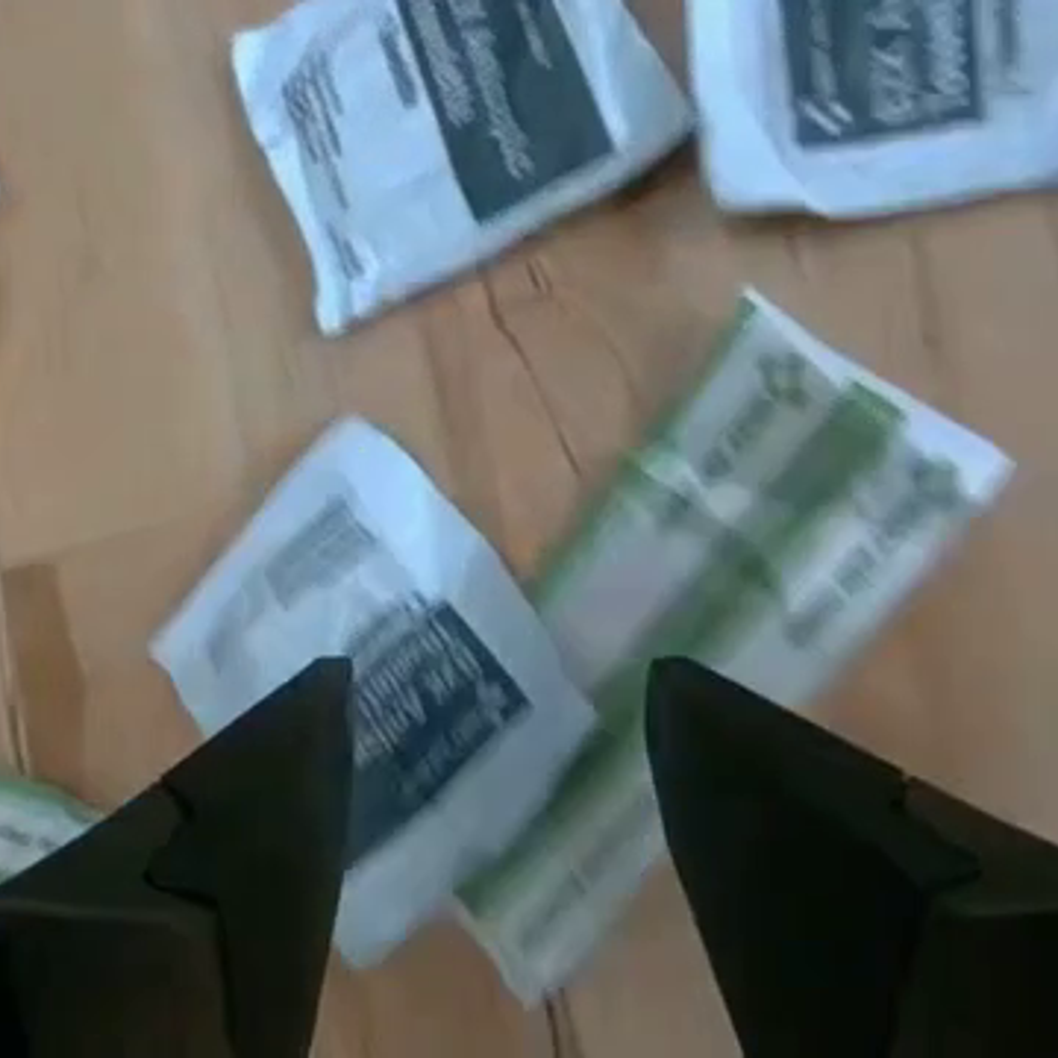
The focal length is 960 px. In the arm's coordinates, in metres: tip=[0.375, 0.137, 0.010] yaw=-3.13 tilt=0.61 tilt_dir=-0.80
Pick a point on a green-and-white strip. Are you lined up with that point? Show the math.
Green-and-white strip: at (730, 601)
Spot straight below the gripper: (544, 685)
Offset right in the picture ≈ 0.023 m
Offset up in the picture ≈ 0.011 m
Picture right, in the arm's axes = (cos(yaw), sin(yaw)) = (cos(-3.13), sin(-3.13)) = (-1.000, -0.012)
Picture up, in the arm's axes = (-sin(yaw), cos(yaw)) = (0.012, -1.000)
Move = offset right × picture right + offset up × picture up = 0.023 × (-1.000, -0.012) + 0.011 × (0.012, -1.000) = (-0.023, -0.011) m
New position = tip + move = (0.375, 0.137) + (-0.023, -0.011) = (0.352, 0.126) m
Distance to move = √((-0.023)² + (-0.011)²) = 0.025 m
Lined up (within 0.02 m)? 0.025 ≥ 0.02, so no
